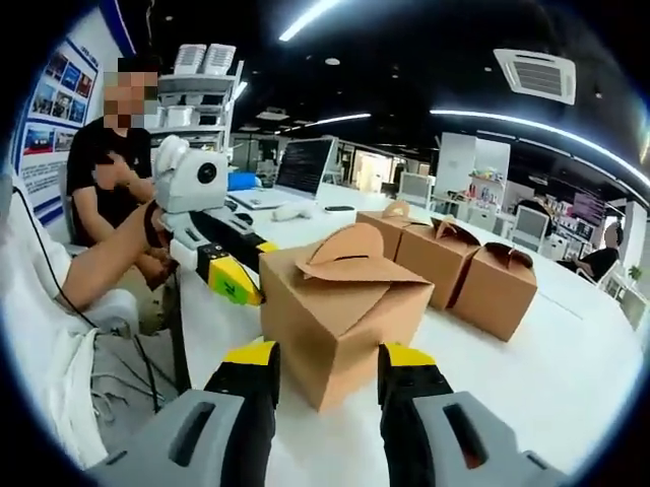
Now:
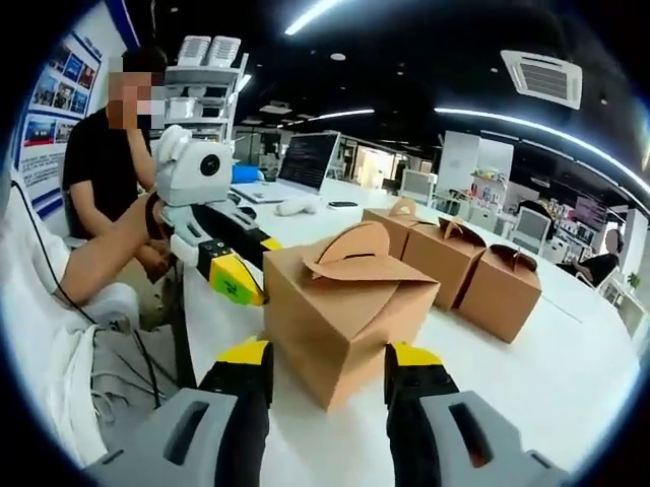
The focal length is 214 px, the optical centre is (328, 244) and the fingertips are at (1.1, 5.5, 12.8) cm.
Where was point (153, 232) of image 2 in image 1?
[152, 241]
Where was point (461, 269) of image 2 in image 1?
[454, 268]
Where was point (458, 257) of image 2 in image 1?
[451, 256]
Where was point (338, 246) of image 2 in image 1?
[329, 247]
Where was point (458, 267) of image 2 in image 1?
[451, 266]
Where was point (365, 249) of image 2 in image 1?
[357, 250]
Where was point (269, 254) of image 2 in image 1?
[264, 255]
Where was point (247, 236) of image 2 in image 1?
[243, 241]
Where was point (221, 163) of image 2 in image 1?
[218, 171]
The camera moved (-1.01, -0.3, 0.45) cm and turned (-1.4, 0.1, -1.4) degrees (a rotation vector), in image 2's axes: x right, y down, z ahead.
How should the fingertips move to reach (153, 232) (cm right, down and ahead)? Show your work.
Match in image 1: (152, 241)
Lens distortion: too large to triangulate
Depth by eye ≈ 20.3 cm
Right of the camera ≈ -22.1 cm
Down from the camera ≈ -1.5 cm
Offset = (right, down, depth) - fingertips = (-22.1, -1.5, 20.3) - (1.1, 5.5, 12.8) = (-23.2, -7.0, 7.5) cm
Between the fingers? no
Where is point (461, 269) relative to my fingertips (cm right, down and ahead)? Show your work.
Match in image 1: (454, 268)
Lens distortion: too large to triangulate
Depth by eye ≈ 22.0 cm
Right of the camera ≈ 16.0 cm
Down from the camera ≈ 3.0 cm
Offset = (right, down, depth) - fingertips = (16.0, 3.0, 22.0) - (1.1, 5.5, 12.8) = (14.9, -2.5, 9.2) cm
Between the fingers? no
